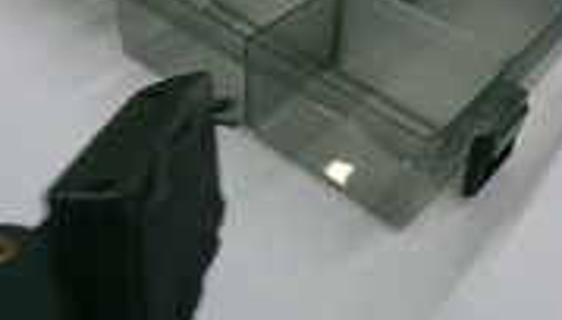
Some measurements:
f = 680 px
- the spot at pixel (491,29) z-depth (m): 0.26
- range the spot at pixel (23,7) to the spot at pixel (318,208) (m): 0.15
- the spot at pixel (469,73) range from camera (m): 0.21
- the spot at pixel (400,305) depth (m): 0.19
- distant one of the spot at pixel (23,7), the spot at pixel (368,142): spot at pixel (23,7)
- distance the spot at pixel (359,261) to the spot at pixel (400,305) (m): 0.02
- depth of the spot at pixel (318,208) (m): 0.21
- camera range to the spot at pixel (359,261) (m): 0.20
